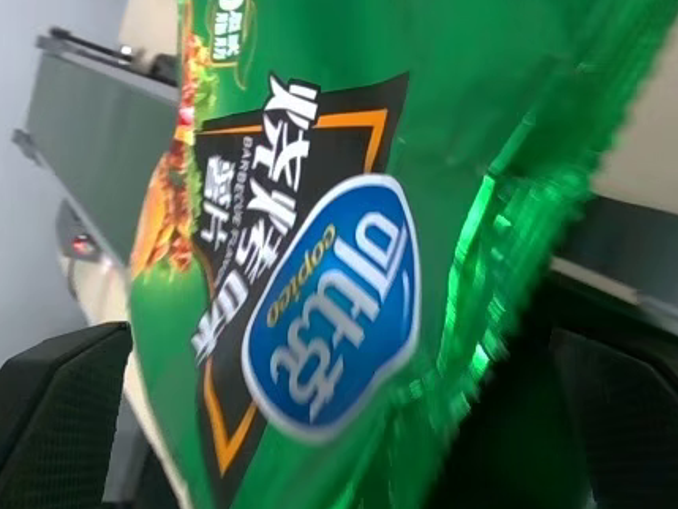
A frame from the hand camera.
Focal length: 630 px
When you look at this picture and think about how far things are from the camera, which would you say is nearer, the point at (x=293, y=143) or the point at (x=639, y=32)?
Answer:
the point at (x=639, y=32)
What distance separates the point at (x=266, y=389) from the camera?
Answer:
~4.7 inches
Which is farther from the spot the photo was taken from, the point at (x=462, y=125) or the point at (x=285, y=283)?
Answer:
the point at (x=285, y=283)
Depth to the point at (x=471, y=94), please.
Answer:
~3.4 inches
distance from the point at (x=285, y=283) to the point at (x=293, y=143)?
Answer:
~1.2 inches
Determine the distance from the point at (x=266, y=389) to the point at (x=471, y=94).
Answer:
~2.7 inches
